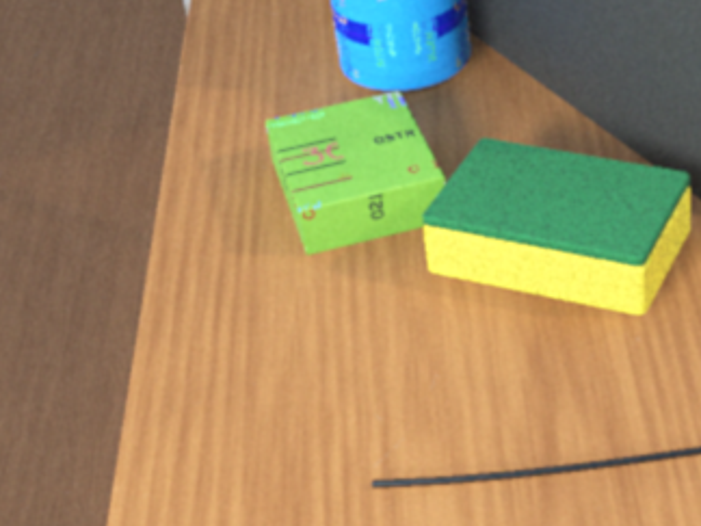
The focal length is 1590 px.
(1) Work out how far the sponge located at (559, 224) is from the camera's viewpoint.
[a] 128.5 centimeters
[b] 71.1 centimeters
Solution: [b] 71.1 centimeters
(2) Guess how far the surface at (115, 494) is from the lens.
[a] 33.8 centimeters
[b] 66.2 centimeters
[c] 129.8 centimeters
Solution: [b] 66.2 centimeters
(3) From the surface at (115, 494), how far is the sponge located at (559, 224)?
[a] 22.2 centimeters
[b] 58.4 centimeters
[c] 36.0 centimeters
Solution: [a] 22.2 centimeters
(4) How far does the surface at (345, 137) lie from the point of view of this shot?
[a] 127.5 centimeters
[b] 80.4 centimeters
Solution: [b] 80.4 centimeters
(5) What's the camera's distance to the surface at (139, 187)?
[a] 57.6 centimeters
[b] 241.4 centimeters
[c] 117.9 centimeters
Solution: [b] 241.4 centimeters
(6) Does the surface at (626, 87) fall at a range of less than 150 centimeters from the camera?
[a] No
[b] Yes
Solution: [b] Yes
